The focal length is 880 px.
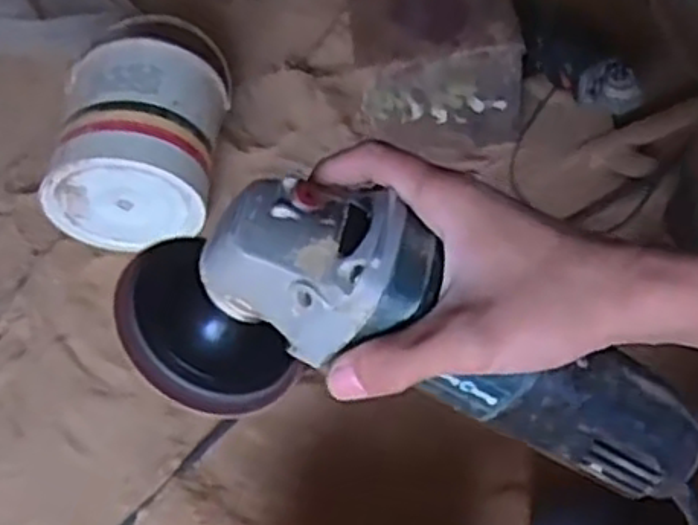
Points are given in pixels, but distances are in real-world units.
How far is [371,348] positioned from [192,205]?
675 millimetres

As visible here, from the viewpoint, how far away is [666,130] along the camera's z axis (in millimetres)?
1059

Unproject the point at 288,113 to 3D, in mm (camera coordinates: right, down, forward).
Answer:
(-79, -201, 1177)

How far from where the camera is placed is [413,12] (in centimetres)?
103.4

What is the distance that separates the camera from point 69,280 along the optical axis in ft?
3.485

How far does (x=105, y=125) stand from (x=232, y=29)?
412 mm

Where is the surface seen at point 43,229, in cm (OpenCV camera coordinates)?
(-36.4, -4.4, 109.6)

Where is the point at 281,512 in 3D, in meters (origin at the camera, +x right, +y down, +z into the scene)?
(-0.060, 0.228, 0.877)

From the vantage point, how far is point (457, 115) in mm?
1057

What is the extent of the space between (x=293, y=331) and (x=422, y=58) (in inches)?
25.59

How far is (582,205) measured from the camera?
1044 millimetres

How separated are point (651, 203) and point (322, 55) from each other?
524 mm

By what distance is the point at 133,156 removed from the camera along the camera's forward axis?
95.1 cm

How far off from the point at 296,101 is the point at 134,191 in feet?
0.941

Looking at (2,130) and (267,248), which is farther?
(2,130)

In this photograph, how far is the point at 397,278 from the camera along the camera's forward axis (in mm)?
372

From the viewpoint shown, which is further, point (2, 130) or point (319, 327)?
point (2, 130)

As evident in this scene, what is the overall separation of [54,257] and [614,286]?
0.843 meters

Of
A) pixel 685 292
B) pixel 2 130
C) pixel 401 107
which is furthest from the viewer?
pixel 2 130

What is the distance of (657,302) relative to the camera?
36.3 cm

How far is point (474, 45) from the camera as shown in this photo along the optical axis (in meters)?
0.965

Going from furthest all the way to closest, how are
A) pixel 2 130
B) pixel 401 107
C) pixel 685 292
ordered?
pixel 2 130
pixel 401 107
pixel 685 292
